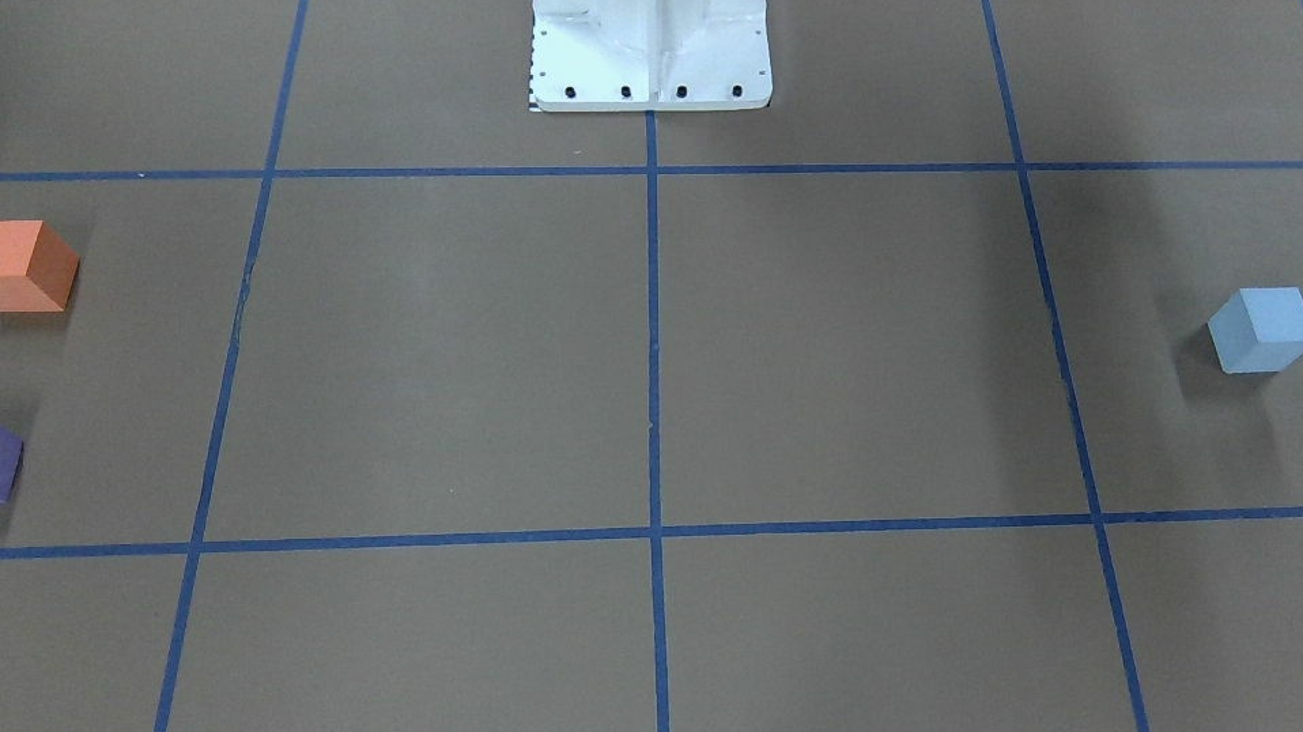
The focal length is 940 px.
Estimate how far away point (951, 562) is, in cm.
83.7
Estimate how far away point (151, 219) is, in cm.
94.1
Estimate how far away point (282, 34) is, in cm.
105.4
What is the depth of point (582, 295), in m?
0.93
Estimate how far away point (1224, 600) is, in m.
0.84
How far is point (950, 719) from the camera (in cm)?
78.0
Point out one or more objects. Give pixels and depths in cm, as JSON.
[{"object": "orange foam block", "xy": [12, 265], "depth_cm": 84.2}]
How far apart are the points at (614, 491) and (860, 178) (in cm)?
43.7
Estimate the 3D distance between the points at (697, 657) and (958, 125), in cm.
65.1
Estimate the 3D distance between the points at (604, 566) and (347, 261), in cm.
40.5
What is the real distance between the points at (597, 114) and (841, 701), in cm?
65.6
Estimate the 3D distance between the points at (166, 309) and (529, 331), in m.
0.35
